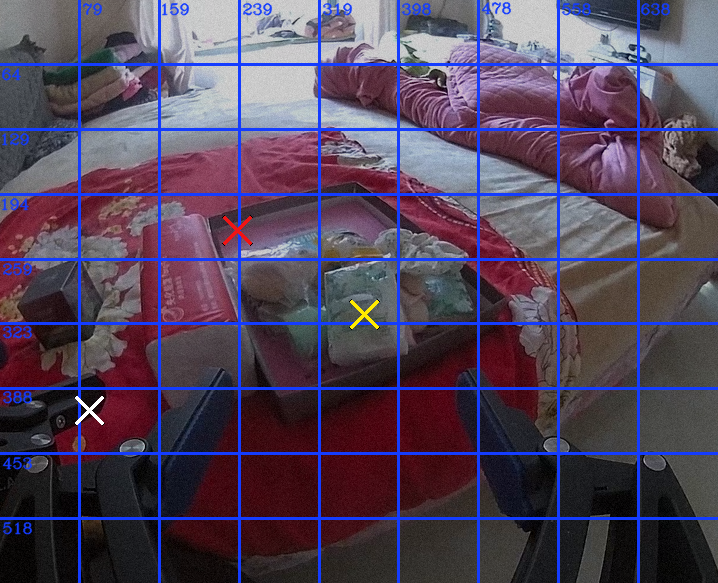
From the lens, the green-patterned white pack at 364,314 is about 27.0 centimetres away.
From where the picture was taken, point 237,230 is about 46.4 centimetres away.
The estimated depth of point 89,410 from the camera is 11.9 centimetres.
